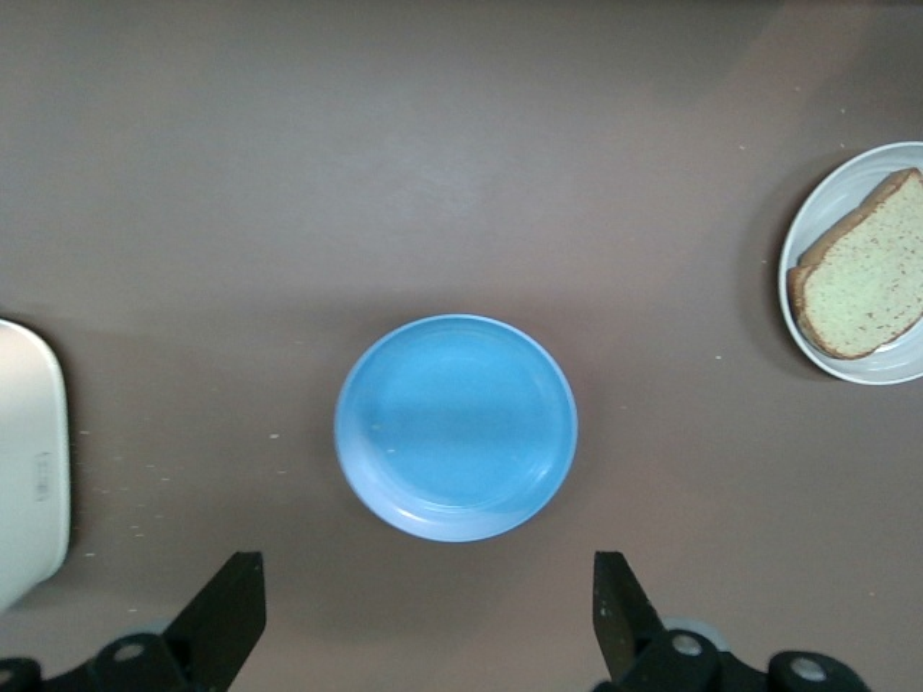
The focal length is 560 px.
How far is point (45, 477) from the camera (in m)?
0.431
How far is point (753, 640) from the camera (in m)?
0.548
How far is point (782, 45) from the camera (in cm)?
43.8
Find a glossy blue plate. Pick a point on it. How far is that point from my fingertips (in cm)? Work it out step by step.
Where the fingertips would meet: at (431, 563), depth ≈ 16.4 cm
Glossy blue plate: at (456, 424), depth ≈ 47.8 cm
Ahead = object depth − fingertip depth = 47.8 − 16.4 = 31.4 cm
Right of the fingertips ≈ 0.2 cm
Down from the fingertips ≈ 0.0 cm
Distance = √(ahead² + right² + down²) = √(31.4² + 0.2² + 0.0²) = 31.4 cm
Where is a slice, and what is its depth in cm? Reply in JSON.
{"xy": [857, 280], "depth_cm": 45.3}
